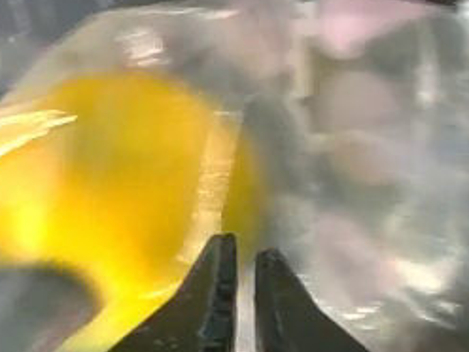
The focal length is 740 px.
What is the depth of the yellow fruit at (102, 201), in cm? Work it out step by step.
Real span ≈ 6.2 cm
Opposite edges: (7, 264), (233, 116)
Span in pixels = sqrt((233 - 7)^2 + (264 - 116)^2) = 270 px
Depth = focal length * real span / span in pixels = 740 * 6.2 / 270 = 17.0 cm
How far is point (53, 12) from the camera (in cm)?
25.7
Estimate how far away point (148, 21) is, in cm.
21.4
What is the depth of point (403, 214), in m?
0.17
